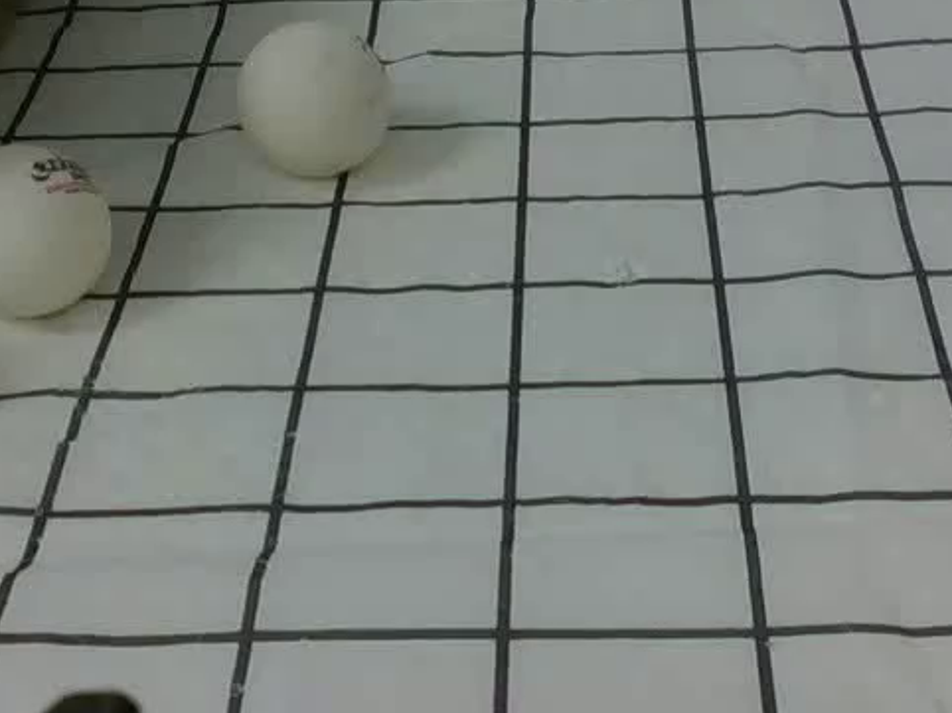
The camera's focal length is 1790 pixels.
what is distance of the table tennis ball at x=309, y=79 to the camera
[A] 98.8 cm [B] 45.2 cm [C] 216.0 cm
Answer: B
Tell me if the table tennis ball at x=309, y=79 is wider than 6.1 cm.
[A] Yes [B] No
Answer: B
